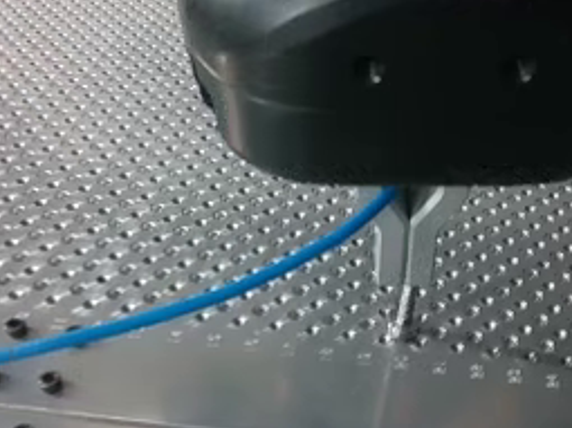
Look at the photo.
Tell me the depth offset from the spot at (203, 391) to the spot at (431, 305).
2.1 inches.

Work out how far the spot at (375, 283) is from the camera's viewpoint.
15.7 inches.

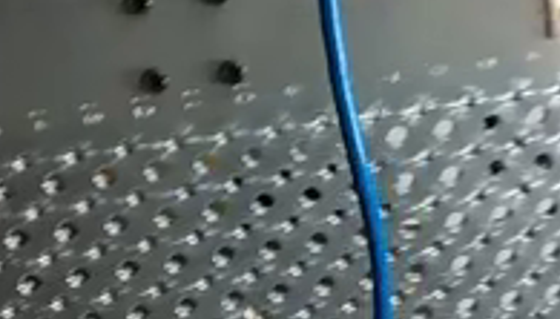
Work out how far the spot at (67, 173) is from the camera's viewpoint.
14.3 inches.

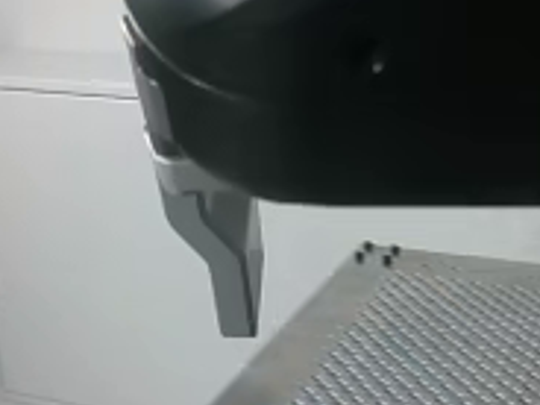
Work out how far the spot at (148, 245) is from the camera's viewpoint.
66.5 inches.

